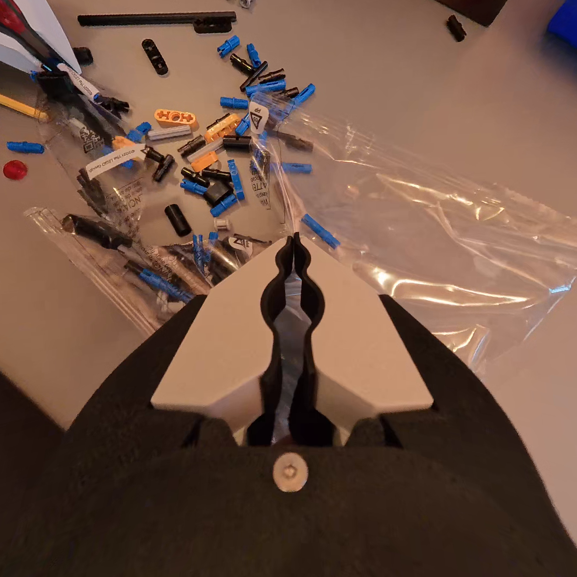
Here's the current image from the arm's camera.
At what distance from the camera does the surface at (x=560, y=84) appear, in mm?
174mm
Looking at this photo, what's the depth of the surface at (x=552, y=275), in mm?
160mm
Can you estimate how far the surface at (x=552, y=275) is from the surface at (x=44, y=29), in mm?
294mm
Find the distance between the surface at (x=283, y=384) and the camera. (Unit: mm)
150mm
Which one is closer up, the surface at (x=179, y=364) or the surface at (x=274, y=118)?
the surface at (x=179, y=364)
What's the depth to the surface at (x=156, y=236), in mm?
158mm
